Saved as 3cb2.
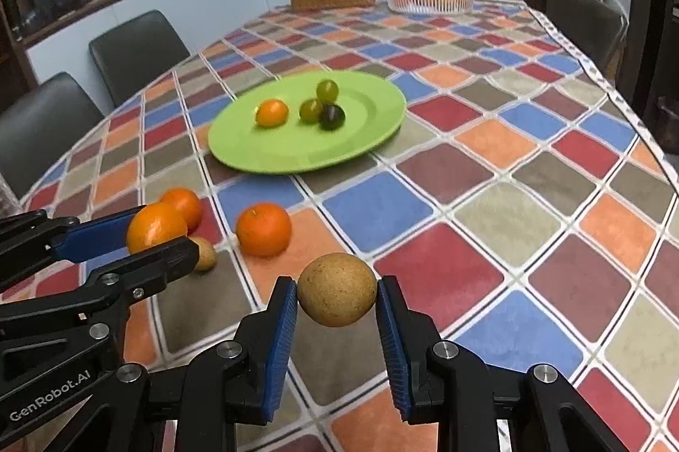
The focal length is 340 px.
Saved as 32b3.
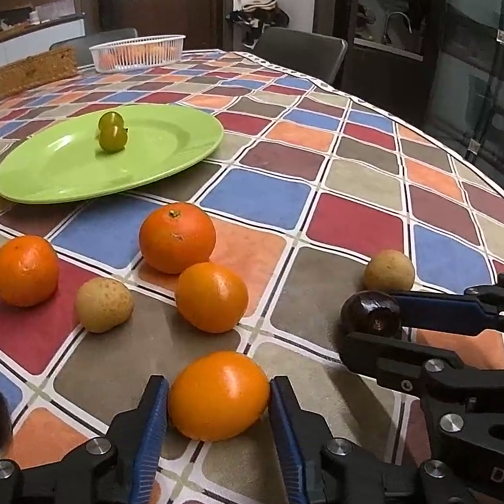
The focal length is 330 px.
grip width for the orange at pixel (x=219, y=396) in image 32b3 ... 3.7 cm
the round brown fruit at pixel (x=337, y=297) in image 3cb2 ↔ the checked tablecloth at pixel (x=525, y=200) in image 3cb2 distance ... 20.7 cm
